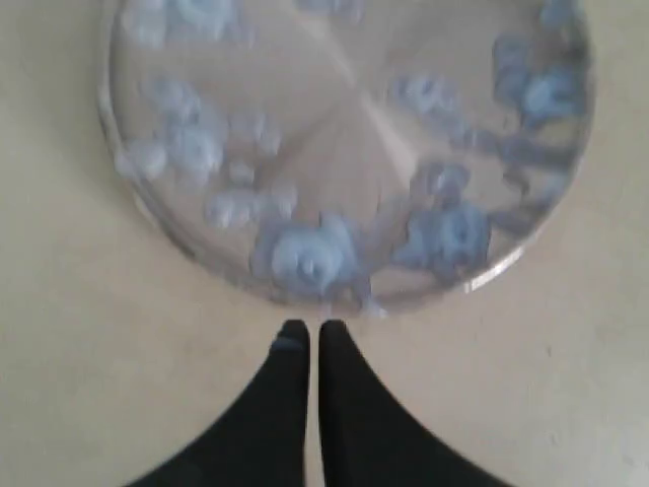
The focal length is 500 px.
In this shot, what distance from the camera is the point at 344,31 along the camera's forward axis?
0.229m

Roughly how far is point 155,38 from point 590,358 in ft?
0.853

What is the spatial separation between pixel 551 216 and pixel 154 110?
0.195 meters

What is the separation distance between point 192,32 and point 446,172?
13.0 cm

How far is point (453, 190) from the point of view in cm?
23.6

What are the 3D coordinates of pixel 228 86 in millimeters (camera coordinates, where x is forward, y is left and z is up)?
(220, 41, 60)

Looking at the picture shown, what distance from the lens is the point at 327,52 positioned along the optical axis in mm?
228

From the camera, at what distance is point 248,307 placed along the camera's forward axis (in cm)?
22.6

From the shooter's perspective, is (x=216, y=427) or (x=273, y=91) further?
(x=273, y=91)

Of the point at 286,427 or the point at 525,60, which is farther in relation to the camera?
the point at 525,60

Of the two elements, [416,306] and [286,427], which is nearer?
[286,427]

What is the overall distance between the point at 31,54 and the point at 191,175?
8.0cm

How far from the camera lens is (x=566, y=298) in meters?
0.255

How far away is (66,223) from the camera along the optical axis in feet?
0.689

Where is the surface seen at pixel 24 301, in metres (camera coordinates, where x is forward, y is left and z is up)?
(0.208, 0.123, -0.033)

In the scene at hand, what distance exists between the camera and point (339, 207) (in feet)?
0.751

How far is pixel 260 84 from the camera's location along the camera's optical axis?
22.2cm

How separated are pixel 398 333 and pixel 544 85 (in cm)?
13.4

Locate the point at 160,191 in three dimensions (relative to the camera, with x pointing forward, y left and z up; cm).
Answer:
(21.0, 6.8, 1.3)

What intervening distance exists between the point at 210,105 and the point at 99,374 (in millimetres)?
125

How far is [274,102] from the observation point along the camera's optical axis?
0.733ft
